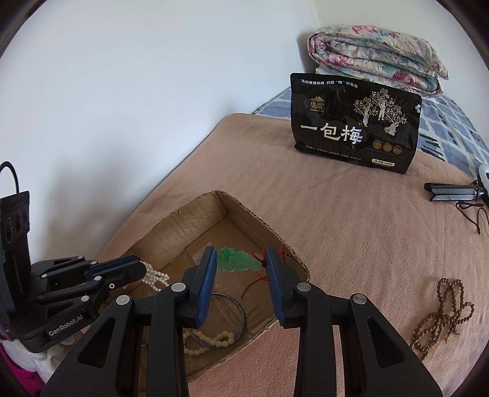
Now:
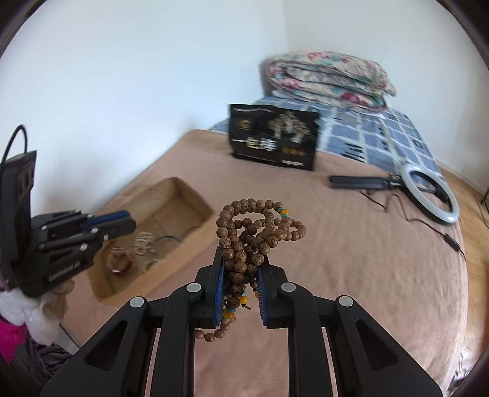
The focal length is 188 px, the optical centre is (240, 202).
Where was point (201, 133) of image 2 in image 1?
[245, 118]
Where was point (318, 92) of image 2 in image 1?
[367, 70]
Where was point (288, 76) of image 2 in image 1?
[333, 51]
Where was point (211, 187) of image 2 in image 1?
[276, 202]
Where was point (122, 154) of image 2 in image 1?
[136, 154]
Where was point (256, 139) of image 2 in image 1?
[335, 126]
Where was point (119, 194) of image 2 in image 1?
[137, 210]
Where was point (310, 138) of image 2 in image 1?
[407, 128]
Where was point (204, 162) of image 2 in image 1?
[257, 159]
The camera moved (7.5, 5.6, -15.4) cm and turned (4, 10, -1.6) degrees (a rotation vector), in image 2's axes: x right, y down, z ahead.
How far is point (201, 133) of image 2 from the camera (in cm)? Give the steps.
In image 1: (245, 118)
Lens distortion: too large to triangulate
Estimated depth ≈ 63.8 cm
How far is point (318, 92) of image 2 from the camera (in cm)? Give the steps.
In image 1: (367, 70)
Lens distortion: too large to triangulate
Estimated depth ≈ 85.2 cm
